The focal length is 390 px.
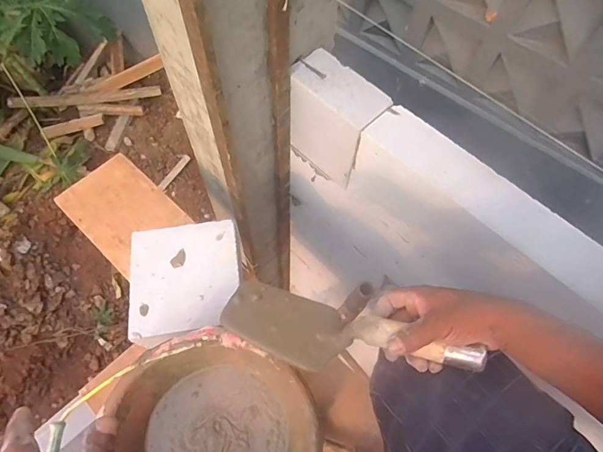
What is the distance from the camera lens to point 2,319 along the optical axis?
2075 mm

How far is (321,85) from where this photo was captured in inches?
29.77

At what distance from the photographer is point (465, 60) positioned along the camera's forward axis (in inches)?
45.34

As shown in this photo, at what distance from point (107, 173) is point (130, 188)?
8.9 centimetres

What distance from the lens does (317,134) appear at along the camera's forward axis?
0.827 m

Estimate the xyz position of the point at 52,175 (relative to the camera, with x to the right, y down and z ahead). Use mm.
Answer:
(-1431, -290, 2271)

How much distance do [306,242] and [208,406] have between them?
0.747 meters

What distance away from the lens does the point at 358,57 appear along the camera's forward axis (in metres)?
1.382

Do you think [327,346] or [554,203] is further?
[554,203]

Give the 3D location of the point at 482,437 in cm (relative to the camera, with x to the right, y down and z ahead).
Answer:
(20.3, 23.7, 44.3)

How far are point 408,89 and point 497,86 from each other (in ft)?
0.934

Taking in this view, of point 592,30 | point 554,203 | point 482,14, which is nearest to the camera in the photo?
point 592,30

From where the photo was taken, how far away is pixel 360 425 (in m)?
0.722

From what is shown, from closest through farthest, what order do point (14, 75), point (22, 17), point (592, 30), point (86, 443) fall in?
point (86, 443) → point (592, 30) → point (22, 17) → point (14, 75)

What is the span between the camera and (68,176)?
2.231 meters

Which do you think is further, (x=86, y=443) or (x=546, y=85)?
(x=546, y=85)

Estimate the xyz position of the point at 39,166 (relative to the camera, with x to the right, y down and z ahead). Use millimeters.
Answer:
(-1533, -349, 2313)

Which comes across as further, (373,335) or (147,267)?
(147,267)

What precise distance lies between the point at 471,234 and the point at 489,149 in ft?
2.470

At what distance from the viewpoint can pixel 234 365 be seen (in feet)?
2.124

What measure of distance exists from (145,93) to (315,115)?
2155 millimetres

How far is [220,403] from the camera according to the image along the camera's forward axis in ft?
2.082

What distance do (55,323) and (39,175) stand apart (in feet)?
2.847
